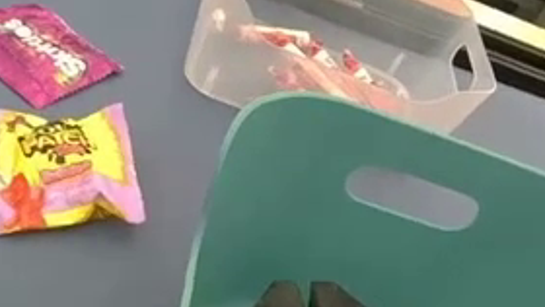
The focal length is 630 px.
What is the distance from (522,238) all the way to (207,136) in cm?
19.2

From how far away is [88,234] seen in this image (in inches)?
11.80

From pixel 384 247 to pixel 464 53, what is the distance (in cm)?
24.1

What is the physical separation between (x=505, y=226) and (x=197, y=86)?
22.0 centimetres

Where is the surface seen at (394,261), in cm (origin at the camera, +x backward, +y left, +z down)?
(-28.5, -5.5, 4.9)

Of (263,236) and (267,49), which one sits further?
(267,49)

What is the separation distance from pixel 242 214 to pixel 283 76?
0.565 ft

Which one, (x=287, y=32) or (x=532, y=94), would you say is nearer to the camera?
(x=287, y=32)

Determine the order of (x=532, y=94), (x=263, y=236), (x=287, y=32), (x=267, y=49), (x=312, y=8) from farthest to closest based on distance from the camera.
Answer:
(x=532, y=94) → (x=312, y=8) → (x=287, y=32) → (x=267, y=49) → (x=263, y=236)

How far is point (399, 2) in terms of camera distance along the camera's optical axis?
0.529 metres

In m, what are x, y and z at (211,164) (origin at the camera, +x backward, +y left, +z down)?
(-0.372, 0.036, 0.007)

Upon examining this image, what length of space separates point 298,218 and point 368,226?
0.031 meters

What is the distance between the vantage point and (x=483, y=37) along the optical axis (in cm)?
64.0

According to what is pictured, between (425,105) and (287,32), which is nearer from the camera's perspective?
(425,105)

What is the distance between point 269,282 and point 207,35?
0.571 feet

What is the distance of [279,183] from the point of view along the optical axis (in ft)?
0.816

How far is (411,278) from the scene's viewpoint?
11.42 inches

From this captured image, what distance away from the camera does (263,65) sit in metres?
0.399

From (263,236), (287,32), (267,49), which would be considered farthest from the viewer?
(287,32)

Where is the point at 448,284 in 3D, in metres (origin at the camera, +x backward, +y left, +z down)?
(-0.289, -0.081, 0.061)

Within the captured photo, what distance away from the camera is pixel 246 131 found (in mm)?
217

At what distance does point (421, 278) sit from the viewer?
290 millimetres

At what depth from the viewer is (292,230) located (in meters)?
0.270
